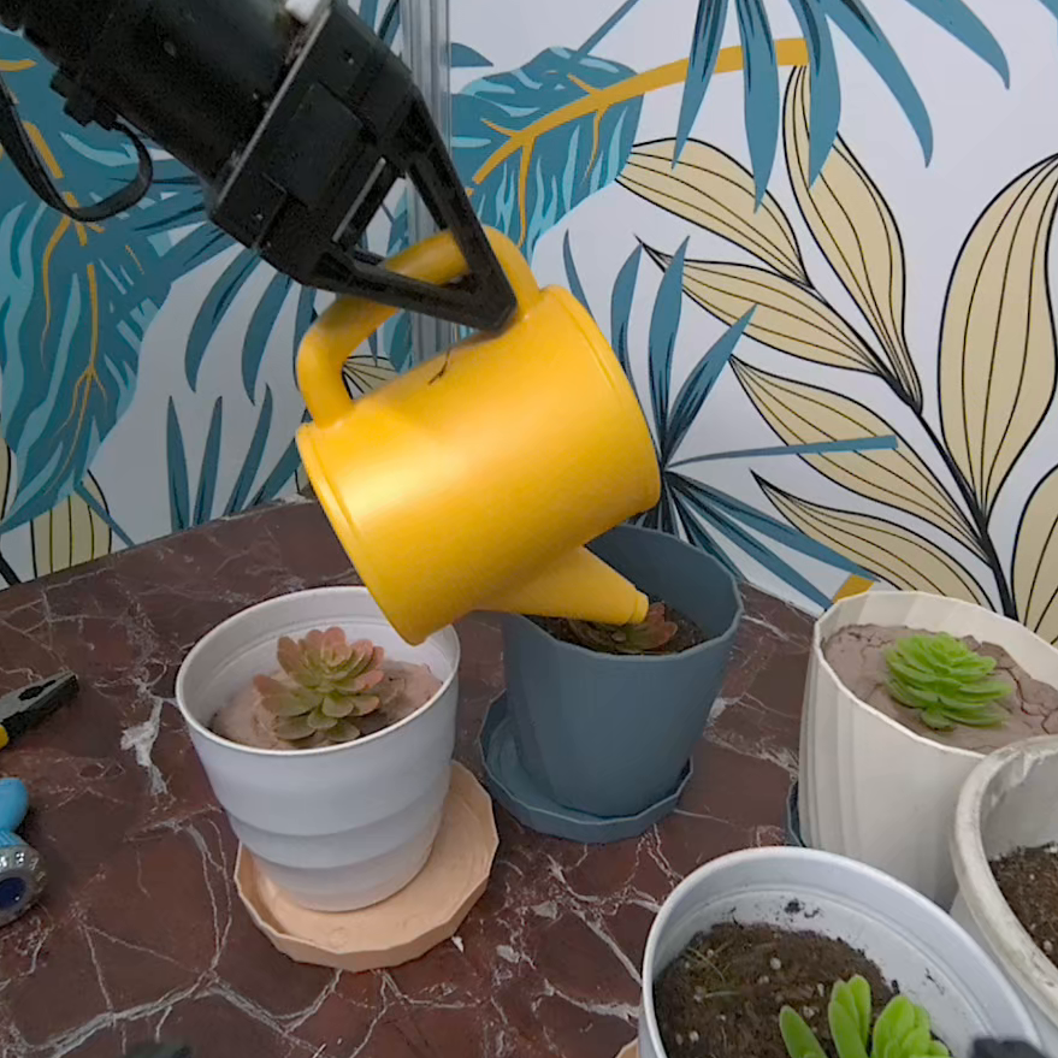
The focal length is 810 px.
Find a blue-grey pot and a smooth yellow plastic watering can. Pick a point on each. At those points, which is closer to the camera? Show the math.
Blue-grey pot: pixel (609, 717), depth ≈ 41.7 cm
Smooth yellow plastic watering can: pixel (472, 472), depth ≈ 32.1 cm
Compare the depths: 32.1 < 41.7
Answer: smooth yellow plastic watering can
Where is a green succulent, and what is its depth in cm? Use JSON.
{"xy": [953, 683], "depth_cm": 40.8}
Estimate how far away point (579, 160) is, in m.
0.725
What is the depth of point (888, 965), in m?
0.314
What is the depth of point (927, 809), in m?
0.381
